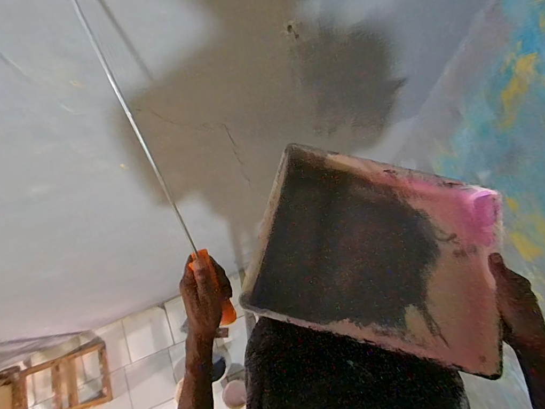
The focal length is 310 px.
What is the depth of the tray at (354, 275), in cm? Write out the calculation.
Endpoints: (242, 285), (502, 358)
Real size ~ 42.9 cm
Apparent size = sqrt((502 - 242)**2 + (358 - 285)**2) = 270 px
Distance from the camera = focal length * real size / apparent size = 310 * 42.9 / 270 = 49.3 cm
